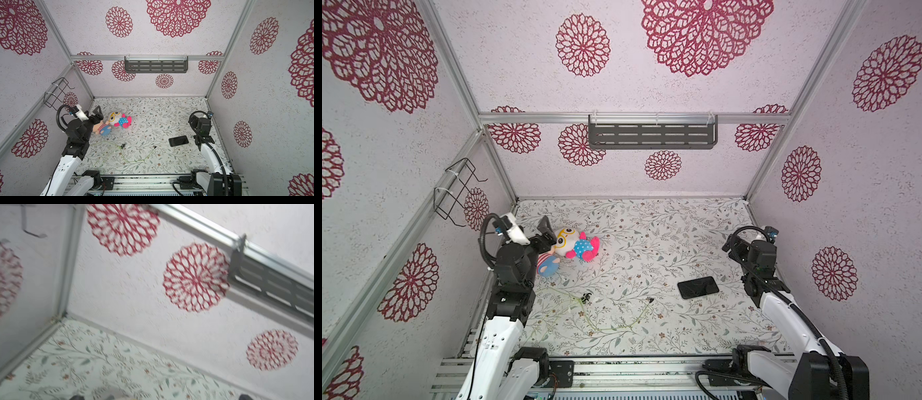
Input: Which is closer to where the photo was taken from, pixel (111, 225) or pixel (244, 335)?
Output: Pixel (111, 225)
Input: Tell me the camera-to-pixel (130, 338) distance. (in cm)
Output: Around 59.8 centimetres
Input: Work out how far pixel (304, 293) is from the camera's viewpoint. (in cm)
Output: Around 43.6 centimetres
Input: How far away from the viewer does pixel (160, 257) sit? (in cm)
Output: Around 50.5 centimetres
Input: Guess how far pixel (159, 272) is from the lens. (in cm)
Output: Around 52.1 centimetres
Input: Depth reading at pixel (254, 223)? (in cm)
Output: Around 43.6 centimetres
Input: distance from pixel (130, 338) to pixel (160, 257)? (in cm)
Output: Around 27.1 centimetres
